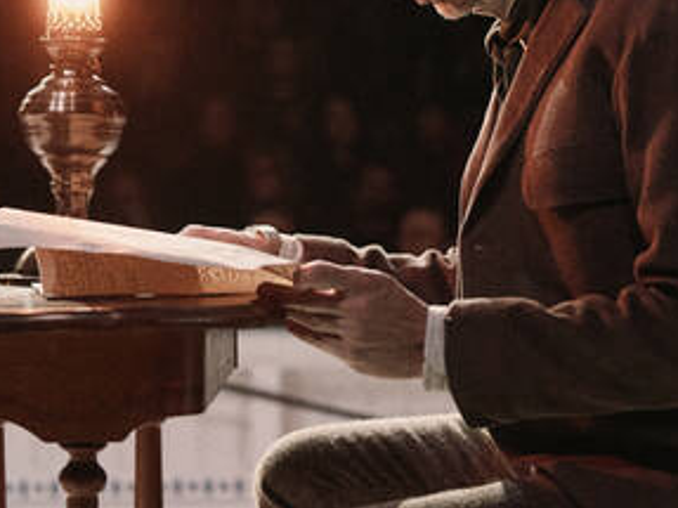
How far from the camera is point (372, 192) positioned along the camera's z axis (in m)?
5.22

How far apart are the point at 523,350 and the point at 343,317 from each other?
6.7 inches

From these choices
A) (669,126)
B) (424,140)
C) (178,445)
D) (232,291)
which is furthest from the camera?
(424,140)

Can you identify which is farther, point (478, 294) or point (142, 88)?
point (142, 88)

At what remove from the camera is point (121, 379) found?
61.7 inches

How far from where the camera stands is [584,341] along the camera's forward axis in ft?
4.23

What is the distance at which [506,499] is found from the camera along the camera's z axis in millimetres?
1375

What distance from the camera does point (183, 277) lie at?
161 centimetres

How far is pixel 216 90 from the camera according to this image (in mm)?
5361

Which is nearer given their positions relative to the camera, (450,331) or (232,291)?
(450,331)

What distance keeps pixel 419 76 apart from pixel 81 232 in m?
3.90

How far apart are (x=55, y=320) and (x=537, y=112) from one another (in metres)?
0.48

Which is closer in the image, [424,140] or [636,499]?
[636,499]

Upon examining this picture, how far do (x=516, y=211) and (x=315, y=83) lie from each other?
12.9 ft

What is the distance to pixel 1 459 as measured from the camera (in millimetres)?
2092

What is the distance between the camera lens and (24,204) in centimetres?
530

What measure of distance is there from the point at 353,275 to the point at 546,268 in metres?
0.18

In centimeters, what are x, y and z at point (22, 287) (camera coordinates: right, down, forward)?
(-36, 4, 182)

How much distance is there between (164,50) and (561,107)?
4133 millimetres

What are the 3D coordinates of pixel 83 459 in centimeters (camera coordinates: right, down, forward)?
(-26, 21, 167)

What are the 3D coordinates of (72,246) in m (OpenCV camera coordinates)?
(-0.24, -0.01, 1.46)

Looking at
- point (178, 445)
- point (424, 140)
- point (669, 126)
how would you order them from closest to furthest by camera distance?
point (669, 126) < point (178, 445) < point (424, 140)

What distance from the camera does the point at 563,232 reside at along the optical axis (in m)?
1.40
